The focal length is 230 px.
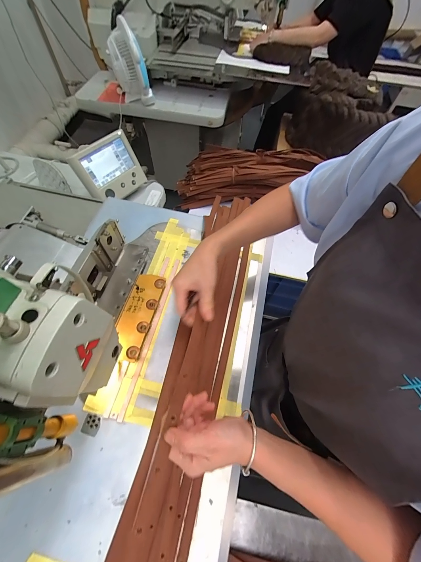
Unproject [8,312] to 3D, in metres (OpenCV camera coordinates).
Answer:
(-0.190, 0.030, 0.214)

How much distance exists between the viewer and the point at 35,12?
1.581 meters

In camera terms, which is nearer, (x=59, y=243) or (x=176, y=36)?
(x=59, y=243)

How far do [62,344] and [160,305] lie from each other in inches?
10.83

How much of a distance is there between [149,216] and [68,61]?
7.682ft

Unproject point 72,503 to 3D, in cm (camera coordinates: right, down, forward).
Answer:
(-20.9, 33.7, 34.5)

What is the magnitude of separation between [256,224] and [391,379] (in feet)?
0.913

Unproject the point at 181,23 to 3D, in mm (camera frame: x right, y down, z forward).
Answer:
(-153, -1365, 1209)

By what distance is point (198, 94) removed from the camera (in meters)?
1.223

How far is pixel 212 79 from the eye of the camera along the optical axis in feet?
3.940

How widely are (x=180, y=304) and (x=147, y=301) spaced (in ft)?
0.466

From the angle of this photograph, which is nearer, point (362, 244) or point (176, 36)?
point (362, 244)

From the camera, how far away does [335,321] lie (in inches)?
9.83

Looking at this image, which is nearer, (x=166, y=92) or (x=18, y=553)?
(x=18, y=553)

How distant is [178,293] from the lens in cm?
35.5

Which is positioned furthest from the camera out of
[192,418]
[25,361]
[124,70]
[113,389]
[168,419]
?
[124,70]

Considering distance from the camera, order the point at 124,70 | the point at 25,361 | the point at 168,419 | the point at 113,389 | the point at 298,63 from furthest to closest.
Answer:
1. the point at 298,63
2. the point at 124,70
3. the point at 113,389
4. the point at 168,419
5. the point at 25,361

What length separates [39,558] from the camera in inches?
12.45

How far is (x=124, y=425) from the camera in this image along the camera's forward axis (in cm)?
39.2

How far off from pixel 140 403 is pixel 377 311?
15.44 inches

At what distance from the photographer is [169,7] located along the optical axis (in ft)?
3.949

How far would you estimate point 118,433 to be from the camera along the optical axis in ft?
1.273

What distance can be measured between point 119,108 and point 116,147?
689mm
